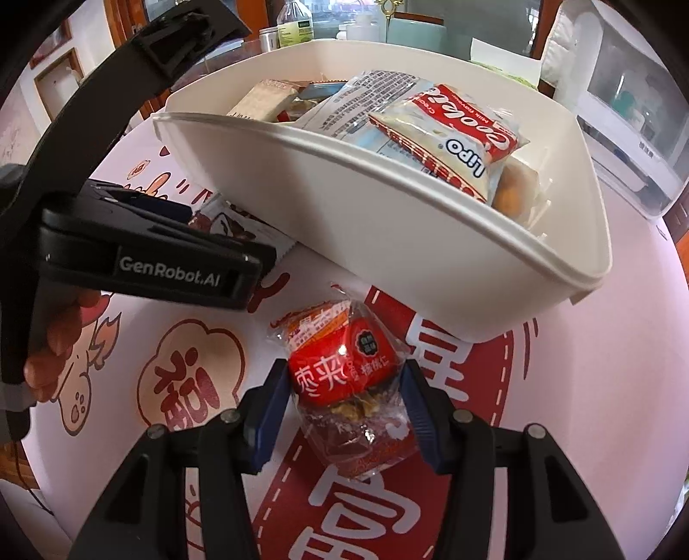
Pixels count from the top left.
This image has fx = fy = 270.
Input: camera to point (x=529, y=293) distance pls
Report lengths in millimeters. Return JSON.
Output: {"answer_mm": 69}
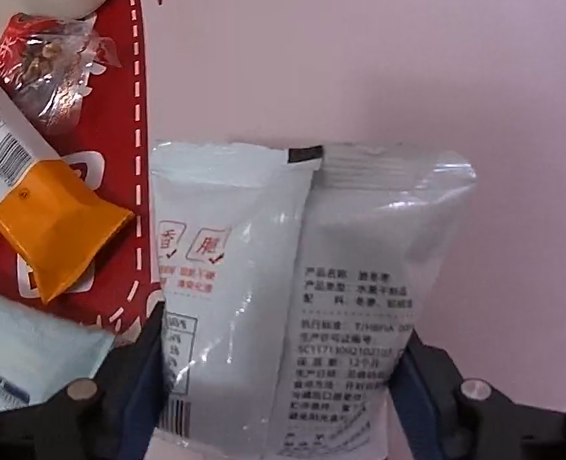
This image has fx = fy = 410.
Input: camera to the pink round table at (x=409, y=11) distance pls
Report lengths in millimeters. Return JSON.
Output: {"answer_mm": 174}
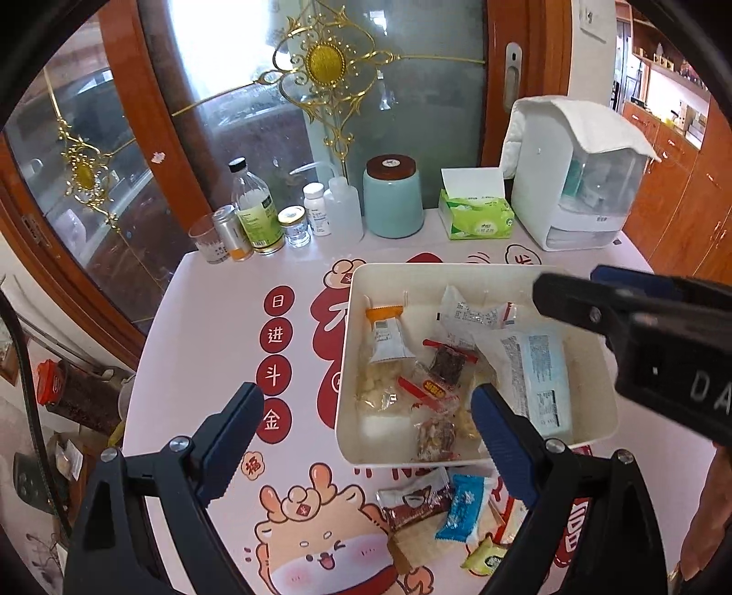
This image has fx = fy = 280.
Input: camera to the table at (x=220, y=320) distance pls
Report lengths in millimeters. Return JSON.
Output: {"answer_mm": 443}
